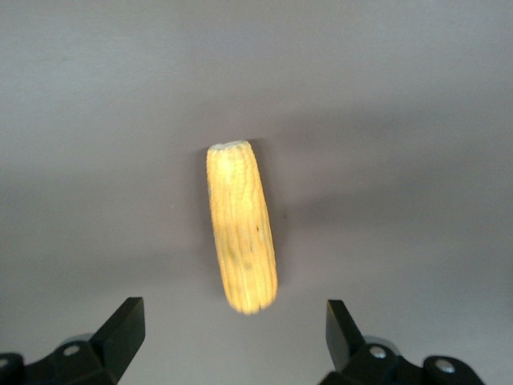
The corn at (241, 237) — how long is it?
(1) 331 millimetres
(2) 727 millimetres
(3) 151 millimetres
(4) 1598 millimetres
3
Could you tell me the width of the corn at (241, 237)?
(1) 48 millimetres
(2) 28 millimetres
1
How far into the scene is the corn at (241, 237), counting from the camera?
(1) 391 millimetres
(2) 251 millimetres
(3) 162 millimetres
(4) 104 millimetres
2
